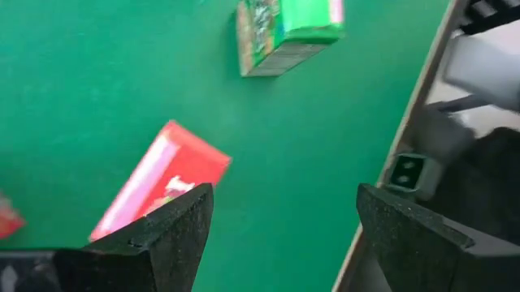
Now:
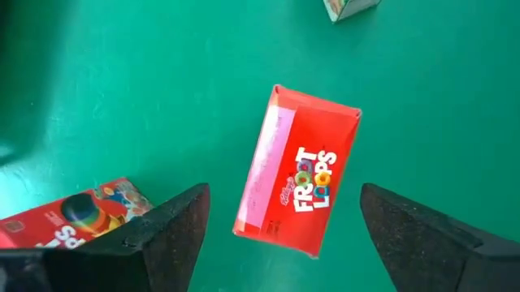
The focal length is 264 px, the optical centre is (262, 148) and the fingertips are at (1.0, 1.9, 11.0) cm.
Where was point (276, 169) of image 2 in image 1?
[150, 189]
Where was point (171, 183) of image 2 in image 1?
[31, 177]
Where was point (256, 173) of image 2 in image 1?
[132, 187]
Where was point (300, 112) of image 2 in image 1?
[183, 148]
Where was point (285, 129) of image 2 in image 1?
[167, 158]
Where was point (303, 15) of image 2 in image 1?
[220, 60]
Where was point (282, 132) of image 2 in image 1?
[164, 160]
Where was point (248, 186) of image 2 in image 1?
[120, 197]
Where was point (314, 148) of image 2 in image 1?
[187, 178]
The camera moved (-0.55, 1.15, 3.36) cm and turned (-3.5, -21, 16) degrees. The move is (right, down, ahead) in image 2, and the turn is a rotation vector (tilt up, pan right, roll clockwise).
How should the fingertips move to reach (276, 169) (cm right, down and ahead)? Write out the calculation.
Match in image 1: (150, 189)
Lens distortion: small
With the camera's turn undone = (150, 189) rotated by (3.5, 21, -16) degrees = (264, 184)
Parallax in y = 184 - 169 = 15 px
Pixels from centre = 184 - 148 = 36 px
Depth = (focal length * move down - pixels from centre * move ahead) / parallax = (264 * 1.15 - 36 * 3.36) / 15 = (303.6 - 120.96) / 15 = 182.64 / 15 = 12.2 cm
Right of the camera = (x - centre x) * depth / focal length = (276 - 262) * 12.2 / 264 = 0.6 cm
Down from the camera = (y - centre y) * depth / focal length = (169 - 148) * 12.2 / 264 = 1.0 cm
Offset = (right, down, depth) - fingertips = (0.6, 1.0, 12.2) - (1.0, 1.9, 11.0) = (-0.4, -0.9, 1.2) cm
Between the fingers? maybe
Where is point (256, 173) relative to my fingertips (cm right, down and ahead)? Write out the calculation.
Match in image 1: (132, 187)
Lens distortion: small, but there's too little parallax to triangulate reliably
Depth ~ 12.4 cm
Right of the camera = (x - centre x) * depth / focal length = (256 - 262) * 12.4 / 264 = -0.3 cm
Down from the camera = (y - centre y) * depth / focal length = (173 - 148) * 12.4 / 264 = 1.2 cm
Offset = (right, down, depth) - fingertips = (-0.3, 1.2, 12.4) - (1.0, 1.9, 11.0) = (-1.3, -0.7, 1.4) cm
Between the fingers? no
